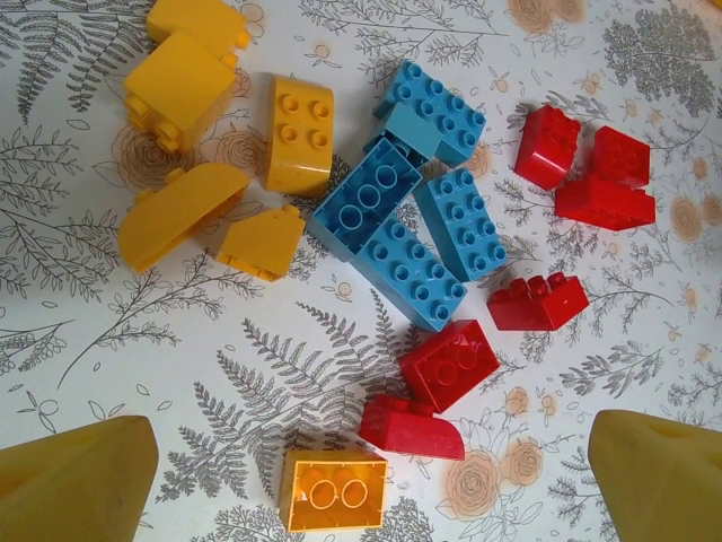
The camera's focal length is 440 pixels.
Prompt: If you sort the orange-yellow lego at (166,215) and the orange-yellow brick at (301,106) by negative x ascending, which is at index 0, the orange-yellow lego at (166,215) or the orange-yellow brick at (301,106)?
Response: The orange-yellow brick

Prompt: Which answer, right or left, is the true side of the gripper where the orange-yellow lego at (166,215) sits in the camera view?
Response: Left

